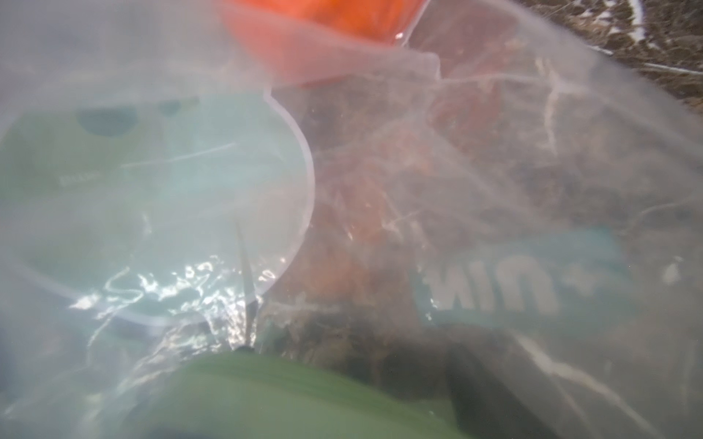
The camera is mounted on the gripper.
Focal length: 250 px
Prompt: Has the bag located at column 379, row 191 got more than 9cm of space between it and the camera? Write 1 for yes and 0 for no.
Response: 1

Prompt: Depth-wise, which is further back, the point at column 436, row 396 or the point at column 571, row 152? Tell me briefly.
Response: The point at column 571, row 152.

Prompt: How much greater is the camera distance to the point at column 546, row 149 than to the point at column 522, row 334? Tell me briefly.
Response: Around 2.5cm, I think.

